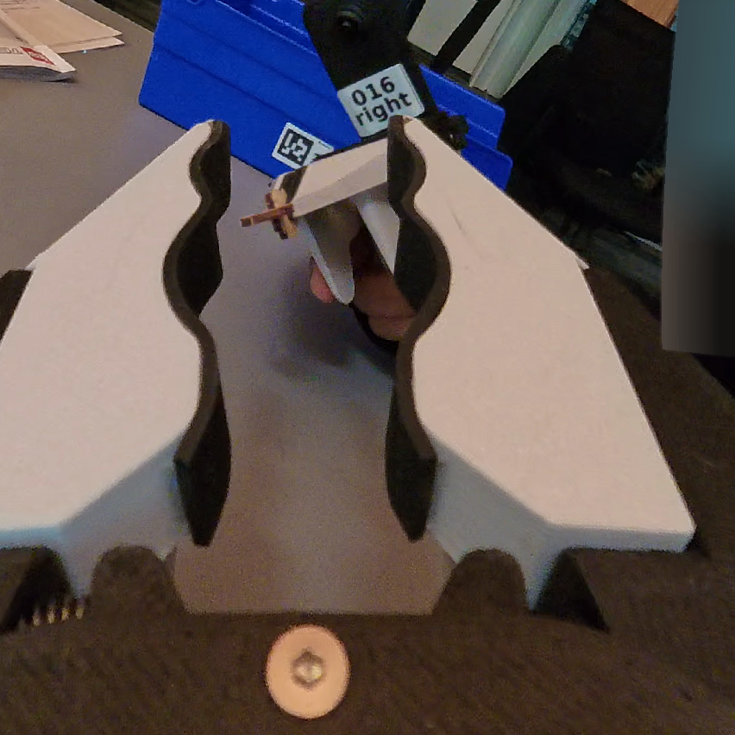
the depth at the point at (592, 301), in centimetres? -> Close to 9.2 centimetres.
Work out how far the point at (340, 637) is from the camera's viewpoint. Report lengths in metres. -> The depth is 0.059 metres.
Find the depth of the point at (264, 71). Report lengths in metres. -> I'd say 0.457 metres.
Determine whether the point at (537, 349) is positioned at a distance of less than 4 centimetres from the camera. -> no
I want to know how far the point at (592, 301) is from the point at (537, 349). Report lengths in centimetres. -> 1.3 centimetres or so.
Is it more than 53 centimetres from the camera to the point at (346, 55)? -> no
